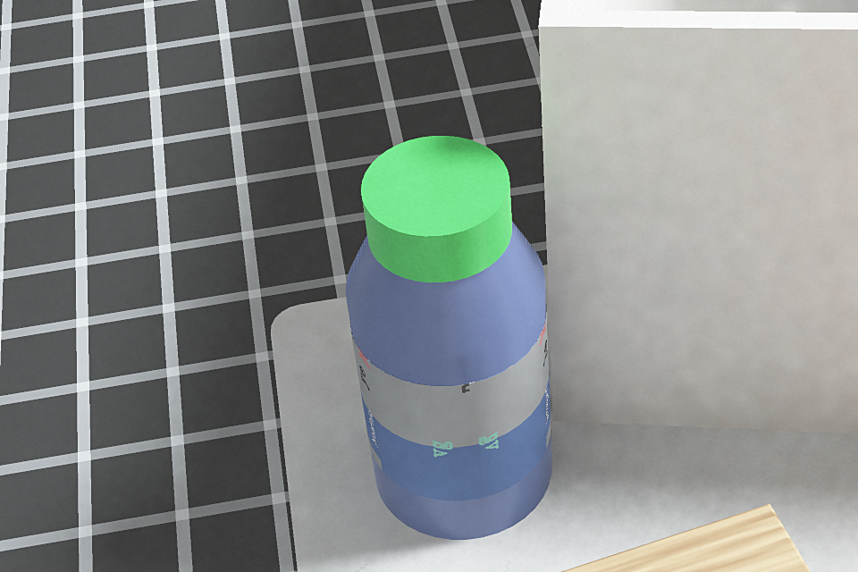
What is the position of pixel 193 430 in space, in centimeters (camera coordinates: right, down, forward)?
(-5.9, 3.6, 42.0)

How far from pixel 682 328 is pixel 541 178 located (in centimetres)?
10.5

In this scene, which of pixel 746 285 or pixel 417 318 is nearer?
pixel 417 318

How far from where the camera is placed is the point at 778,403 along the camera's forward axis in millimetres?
397

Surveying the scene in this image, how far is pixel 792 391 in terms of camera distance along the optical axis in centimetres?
39.3

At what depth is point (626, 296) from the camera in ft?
1.236

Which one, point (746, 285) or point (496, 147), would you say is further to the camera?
point (496, 147)

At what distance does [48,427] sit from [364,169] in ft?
0.393

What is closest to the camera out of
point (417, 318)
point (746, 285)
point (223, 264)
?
point (417, 318)

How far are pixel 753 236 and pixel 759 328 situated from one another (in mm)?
29

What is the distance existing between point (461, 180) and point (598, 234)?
41mm

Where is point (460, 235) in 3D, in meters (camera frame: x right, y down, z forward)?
(0.006, -0.010, 0.329)

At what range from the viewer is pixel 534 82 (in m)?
0.506

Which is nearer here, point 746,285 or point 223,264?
point 746,285

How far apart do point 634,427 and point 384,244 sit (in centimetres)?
10.3

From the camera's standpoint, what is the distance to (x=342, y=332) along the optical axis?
1.435 ft

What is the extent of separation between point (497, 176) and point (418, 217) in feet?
0.063

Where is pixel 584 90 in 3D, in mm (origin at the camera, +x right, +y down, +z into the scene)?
(31, -39, 336)

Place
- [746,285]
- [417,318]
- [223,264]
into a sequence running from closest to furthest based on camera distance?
[417,318], [746,285], [223,264]

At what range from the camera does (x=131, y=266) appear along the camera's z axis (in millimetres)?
463

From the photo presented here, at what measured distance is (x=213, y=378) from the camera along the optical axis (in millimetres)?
432

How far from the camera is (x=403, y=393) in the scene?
35.5cm

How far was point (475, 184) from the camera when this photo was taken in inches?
13.27
